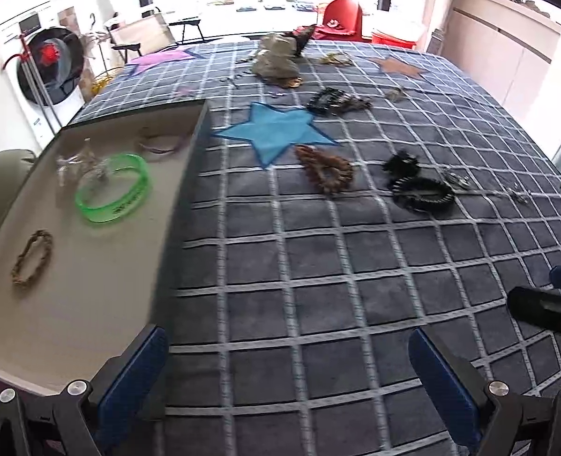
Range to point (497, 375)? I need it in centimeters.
Roughly 13.8 centimeters.
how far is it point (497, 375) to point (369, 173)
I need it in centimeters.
Roughly 20.3 centimeters.
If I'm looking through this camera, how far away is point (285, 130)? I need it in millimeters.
Roughly 301 millimeters.
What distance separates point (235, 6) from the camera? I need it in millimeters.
Roughly 1664 millimeters.
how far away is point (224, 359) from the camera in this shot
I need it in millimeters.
Roughly 157 millimeters.
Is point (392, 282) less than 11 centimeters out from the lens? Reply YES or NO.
NO.
